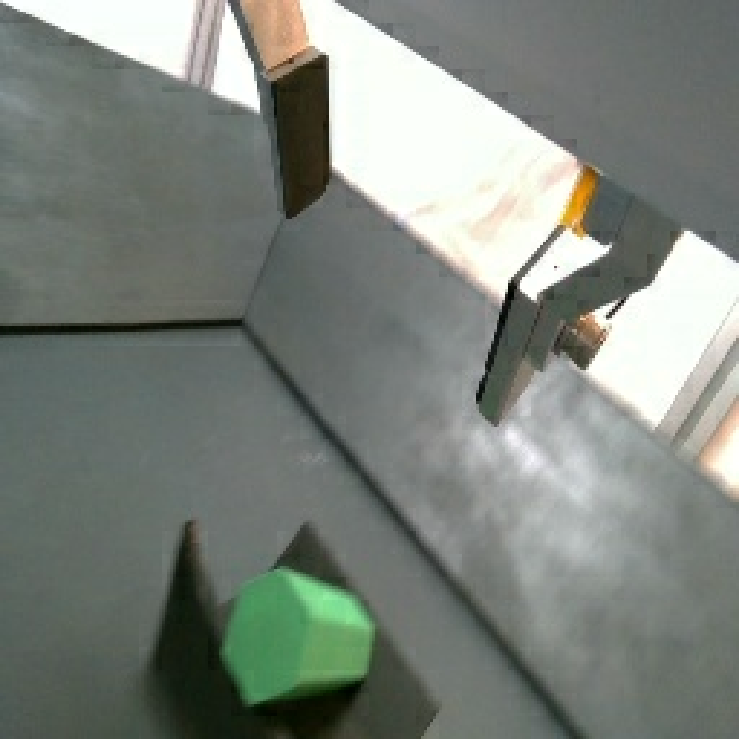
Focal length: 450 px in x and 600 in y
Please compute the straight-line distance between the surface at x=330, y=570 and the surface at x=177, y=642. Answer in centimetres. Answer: Approximately 9.9 centimetres.
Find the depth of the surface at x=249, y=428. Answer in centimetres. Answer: The camera is 41.7 centimetres from the surface at x=249, y=428.
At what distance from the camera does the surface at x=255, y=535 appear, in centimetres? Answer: It's about 33.3 centimetres away.
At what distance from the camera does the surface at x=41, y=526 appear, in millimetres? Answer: Roughly 266 millimetres from the viewpoint.
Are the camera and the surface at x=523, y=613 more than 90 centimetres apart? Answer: No.
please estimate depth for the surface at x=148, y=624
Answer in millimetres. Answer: About 254 millimetres from the camera.
